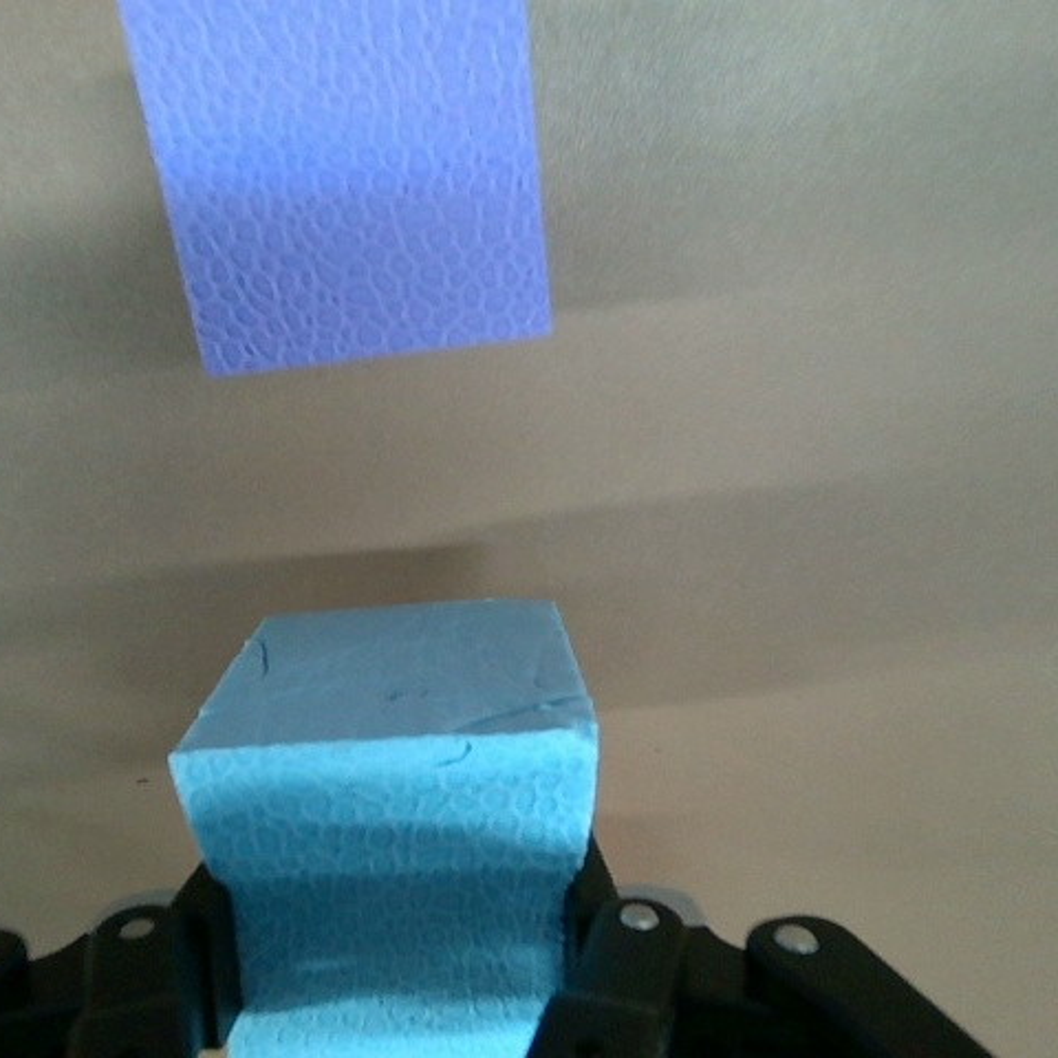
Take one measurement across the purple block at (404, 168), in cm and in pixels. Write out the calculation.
Physical size: about 5.8 cm
Edge pixels: (161, 188), (539, 158)
Size in pixels = sqrt((539 - 161)^2 + (188 - 158)^2) = 379 px
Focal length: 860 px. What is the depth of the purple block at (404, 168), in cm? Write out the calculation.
Depth = focal length * physical size / size in pixels = 860 * 5.8 / 379 = 13.2 cm
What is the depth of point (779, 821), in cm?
26.5
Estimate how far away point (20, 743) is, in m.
0.25
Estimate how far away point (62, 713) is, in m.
0.24
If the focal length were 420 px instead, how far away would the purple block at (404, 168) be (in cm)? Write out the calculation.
Depth = focal length * physical size / size in pixels = 420 * 5.8 / 379 = 6.4 cm
